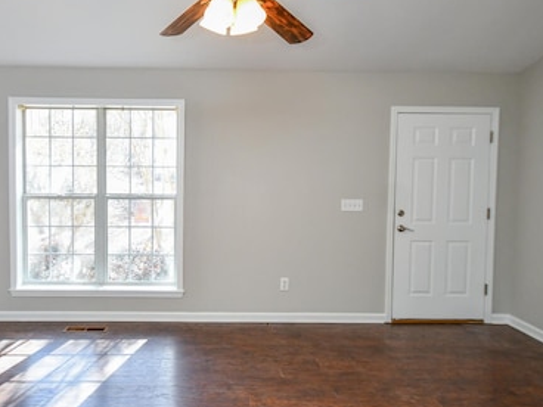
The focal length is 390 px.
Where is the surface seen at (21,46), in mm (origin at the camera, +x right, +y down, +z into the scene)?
(-2157, -1352, 3045)

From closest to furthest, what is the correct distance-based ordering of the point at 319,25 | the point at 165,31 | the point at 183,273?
1. the point at 165,31
2. the point at 319,25
3. the point at 183,273

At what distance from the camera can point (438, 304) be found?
4095 millimetres

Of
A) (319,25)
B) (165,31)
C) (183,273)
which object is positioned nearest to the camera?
(165,31)

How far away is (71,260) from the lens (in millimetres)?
3711

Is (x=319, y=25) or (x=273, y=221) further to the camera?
(x=273, y=221)

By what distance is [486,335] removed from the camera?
3.90 m

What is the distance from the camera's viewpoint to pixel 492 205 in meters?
4.05

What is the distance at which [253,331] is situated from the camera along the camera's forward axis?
145 inches

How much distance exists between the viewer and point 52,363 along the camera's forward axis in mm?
2855

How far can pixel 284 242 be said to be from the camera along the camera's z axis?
3.84 metres

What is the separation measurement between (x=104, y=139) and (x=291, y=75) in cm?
191

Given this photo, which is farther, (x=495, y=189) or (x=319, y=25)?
(x=495, y=189)

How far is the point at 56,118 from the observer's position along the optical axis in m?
3.55

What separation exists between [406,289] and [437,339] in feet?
1.64

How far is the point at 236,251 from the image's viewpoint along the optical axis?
3784 mm

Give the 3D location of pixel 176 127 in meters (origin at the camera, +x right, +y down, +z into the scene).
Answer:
(-0.93, -0.74, 3.63)

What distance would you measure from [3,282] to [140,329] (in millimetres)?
1405

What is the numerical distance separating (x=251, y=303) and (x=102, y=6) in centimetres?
289

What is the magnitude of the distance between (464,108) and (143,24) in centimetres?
306

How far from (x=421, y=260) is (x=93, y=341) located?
3.13 meters

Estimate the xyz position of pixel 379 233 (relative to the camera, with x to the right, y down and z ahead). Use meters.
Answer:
(1.03, 0.28, 3.96)

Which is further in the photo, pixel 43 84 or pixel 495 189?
pixel 495 189
